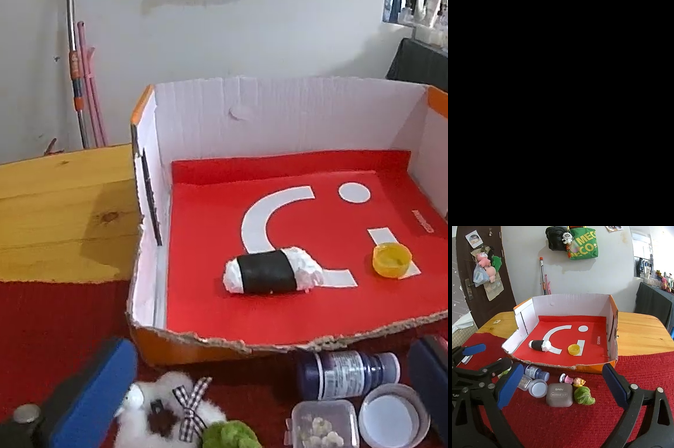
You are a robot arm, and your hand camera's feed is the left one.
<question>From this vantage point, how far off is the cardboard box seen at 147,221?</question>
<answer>251 millimeters</answer>
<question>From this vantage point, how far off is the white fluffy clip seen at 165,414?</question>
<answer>170 millimeters</answer>
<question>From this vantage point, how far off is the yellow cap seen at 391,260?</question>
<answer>253 millimeters</answer>
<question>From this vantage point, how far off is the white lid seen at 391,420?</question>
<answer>160 millimeters</answer>
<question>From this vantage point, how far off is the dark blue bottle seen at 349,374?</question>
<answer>168 millimeters</answer>
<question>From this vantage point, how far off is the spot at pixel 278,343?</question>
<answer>204 millimeters</answer>
